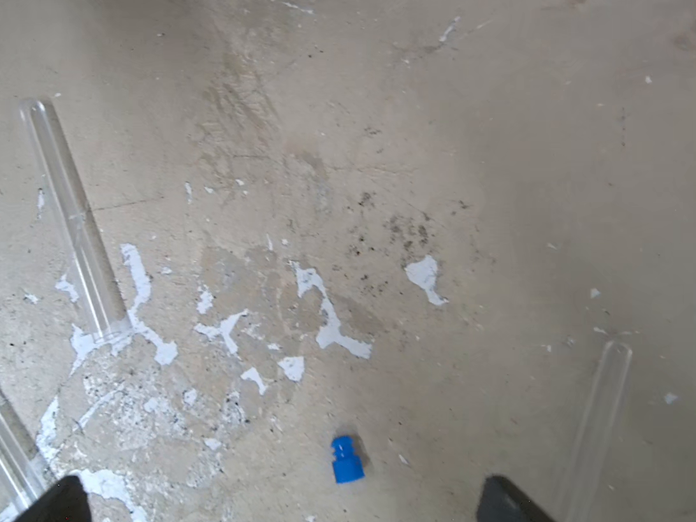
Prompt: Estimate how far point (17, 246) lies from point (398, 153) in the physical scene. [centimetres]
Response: The vector from point (398, 153) to point (17, 246) has a length of 24.3 cm.

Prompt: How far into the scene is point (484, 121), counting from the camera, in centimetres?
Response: The distance between the lens and point (484, 121) is 31.3 cm.

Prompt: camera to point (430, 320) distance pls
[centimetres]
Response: Point (430, 320) has a depth from the camera of 27.3 cm.

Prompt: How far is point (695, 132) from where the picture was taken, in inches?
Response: In this image, the depth of point (695, 132) is roughly 13.8 in.

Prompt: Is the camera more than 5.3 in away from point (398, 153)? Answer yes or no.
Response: Yes.

